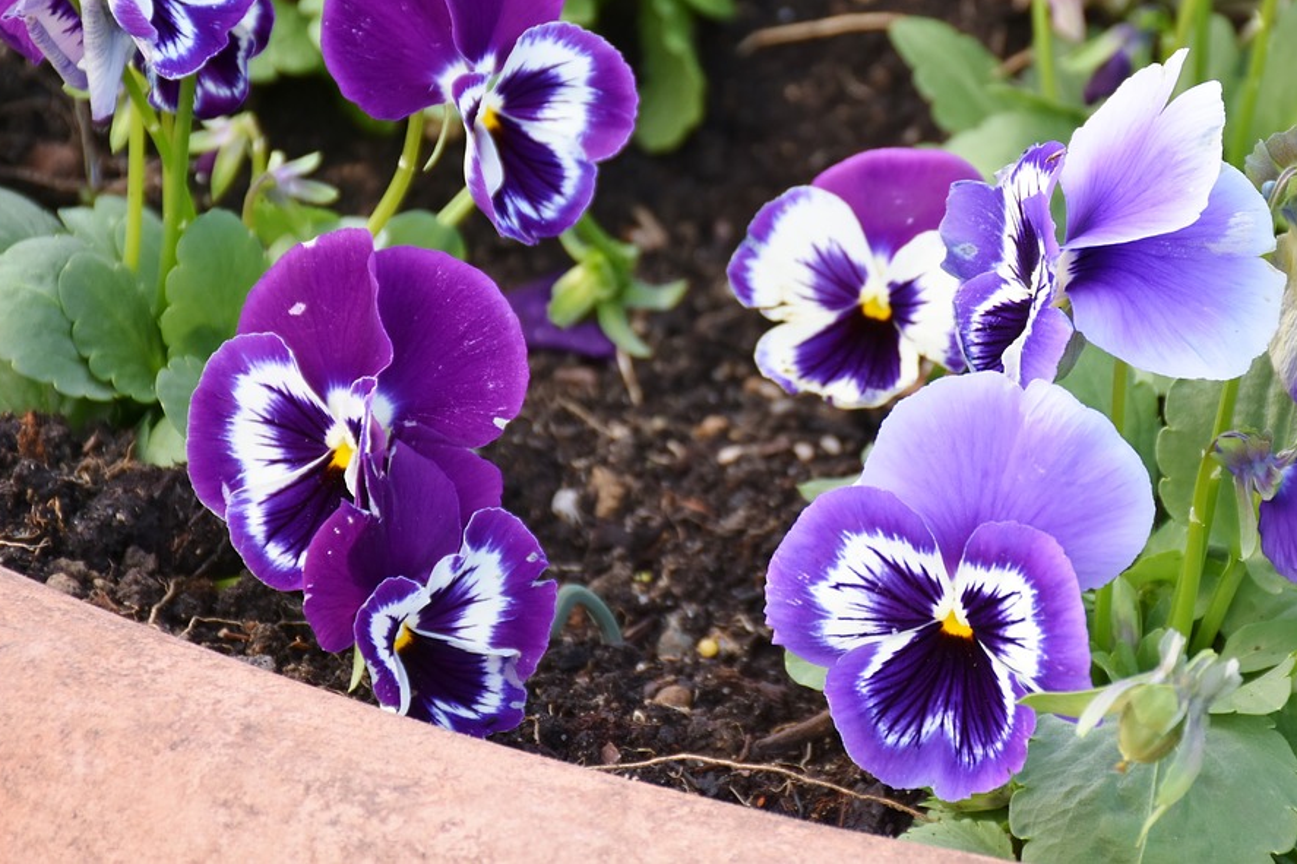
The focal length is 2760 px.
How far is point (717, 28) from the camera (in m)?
0.62
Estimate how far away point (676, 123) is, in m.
0.59
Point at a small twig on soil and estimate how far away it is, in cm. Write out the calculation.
Position in the image: (759, 768)
Opposite edges: (598, 768), (920, 812)
Apparent span = sqrt((920 - 598)^2 + (812 - 768)^2) = 325 px
Actual span: about 4.8 cm
Distance = focal length * actual span / apparent span = 2760 * 4.8 / 325 = 40.8 cm
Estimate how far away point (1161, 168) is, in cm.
33.4
